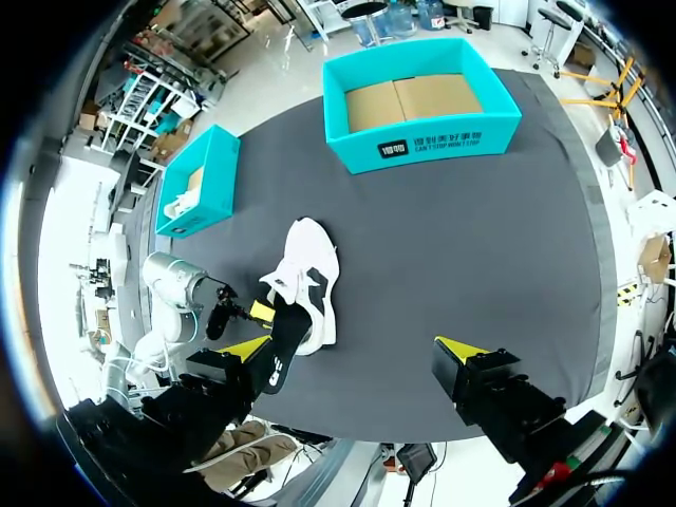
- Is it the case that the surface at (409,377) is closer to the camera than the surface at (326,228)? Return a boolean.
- true
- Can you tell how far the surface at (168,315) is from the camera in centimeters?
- about 35.1 centimeters
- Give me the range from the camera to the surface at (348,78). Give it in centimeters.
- about 45.8 centimeters
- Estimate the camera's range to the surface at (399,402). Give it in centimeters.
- about 41.4 centimeters
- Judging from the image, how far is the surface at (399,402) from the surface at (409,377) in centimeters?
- about 7.1 centimeters
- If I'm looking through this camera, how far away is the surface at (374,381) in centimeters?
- about 43.6 centimeters
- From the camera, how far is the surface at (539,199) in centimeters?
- about 34.9 centimeters
